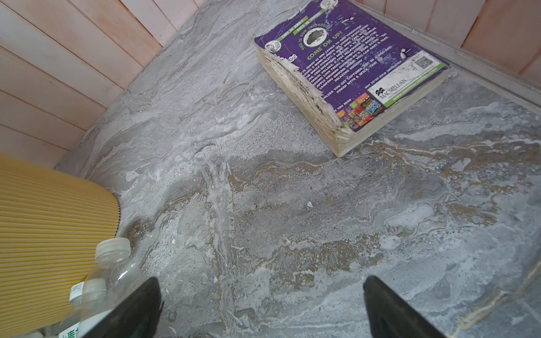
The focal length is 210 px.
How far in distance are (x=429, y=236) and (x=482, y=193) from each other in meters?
0.05

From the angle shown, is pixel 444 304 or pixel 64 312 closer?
pixel 444 304

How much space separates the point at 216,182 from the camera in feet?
0.95

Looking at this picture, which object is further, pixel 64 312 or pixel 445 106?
pixel 64 312

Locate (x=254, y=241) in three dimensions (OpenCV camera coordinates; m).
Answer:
(-0.020, 0.081, 0.244)

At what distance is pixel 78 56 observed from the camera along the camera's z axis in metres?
0.41

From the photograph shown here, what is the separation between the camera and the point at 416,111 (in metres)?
0.22

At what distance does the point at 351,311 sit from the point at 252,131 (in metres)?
0.22

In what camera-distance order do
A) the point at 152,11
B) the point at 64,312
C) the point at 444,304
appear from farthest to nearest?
the point at 152,11
the point at 64,312
the point at 444,304

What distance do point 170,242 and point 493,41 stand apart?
1.495 feet

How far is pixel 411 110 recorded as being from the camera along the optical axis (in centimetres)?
22.5

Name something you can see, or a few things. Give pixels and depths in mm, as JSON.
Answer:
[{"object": "purple book", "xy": [364, 62], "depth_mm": 233}]

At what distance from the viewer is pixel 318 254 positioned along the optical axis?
0.709 ft

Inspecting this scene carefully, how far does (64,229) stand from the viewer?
26.6cm

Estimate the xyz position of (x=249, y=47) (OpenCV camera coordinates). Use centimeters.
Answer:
(-3.6, -19.1, 34.6)

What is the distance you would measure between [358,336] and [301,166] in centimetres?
16.1

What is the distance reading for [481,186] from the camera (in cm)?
18.7

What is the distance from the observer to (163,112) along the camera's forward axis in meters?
0.38
